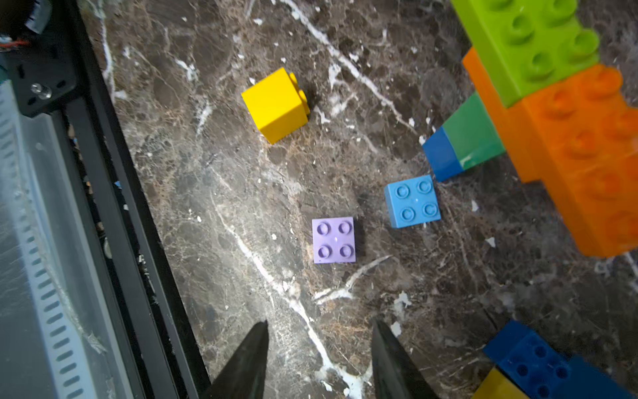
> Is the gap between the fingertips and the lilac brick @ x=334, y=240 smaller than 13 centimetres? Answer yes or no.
yes
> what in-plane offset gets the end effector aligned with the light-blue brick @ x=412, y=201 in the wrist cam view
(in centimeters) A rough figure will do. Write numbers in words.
seven centimetres to the right; two centimetres up
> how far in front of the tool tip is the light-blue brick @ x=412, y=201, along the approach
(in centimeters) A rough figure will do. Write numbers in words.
nine centimetres
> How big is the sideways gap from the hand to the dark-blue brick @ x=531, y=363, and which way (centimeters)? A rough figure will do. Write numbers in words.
fourteen centimetres to the right
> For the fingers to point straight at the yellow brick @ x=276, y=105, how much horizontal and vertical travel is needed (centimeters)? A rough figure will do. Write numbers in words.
three centimetres to the left; eight centimetres up
